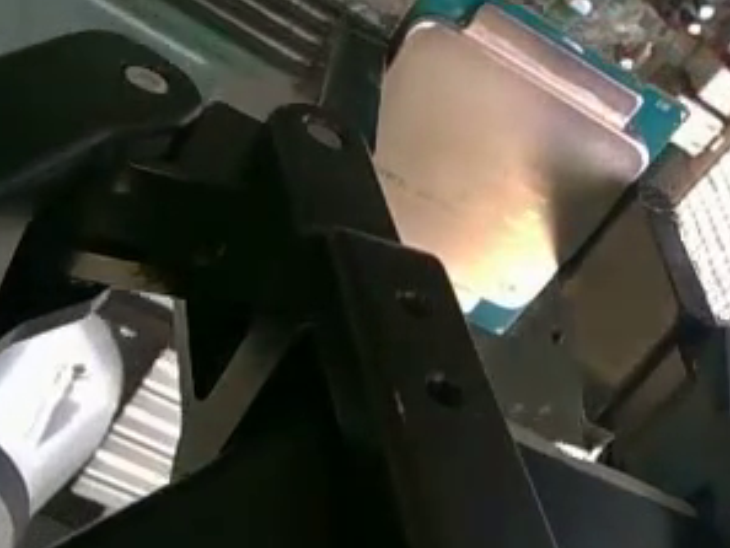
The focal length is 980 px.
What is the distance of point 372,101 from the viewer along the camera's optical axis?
0.126 m

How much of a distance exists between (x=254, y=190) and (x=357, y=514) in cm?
4.2

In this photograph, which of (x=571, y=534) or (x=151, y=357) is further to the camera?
(x=151, y=357)

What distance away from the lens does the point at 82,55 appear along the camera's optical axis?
10.5 cm

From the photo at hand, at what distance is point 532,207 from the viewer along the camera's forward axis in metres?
0.148

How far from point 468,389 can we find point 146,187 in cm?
4.1

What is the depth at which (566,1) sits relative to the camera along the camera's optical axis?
359 mm

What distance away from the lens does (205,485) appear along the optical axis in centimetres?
7.5

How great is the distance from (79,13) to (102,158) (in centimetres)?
29.7

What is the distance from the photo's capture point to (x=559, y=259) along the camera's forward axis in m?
0.155

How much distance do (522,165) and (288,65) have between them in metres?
0.256

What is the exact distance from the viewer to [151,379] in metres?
0.515

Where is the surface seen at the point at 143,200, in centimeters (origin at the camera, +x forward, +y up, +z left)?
(10.2, 0.8, 2.2)

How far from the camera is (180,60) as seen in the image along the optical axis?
37.6 centimetres

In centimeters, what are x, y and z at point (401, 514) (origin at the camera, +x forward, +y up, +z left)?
(6.8, -1.6, -0.3)

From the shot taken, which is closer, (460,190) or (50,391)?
(460,190)

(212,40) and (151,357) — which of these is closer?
(212,40)

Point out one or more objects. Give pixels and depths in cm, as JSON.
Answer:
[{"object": "cpu", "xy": [500, 158], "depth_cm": 14.3}]
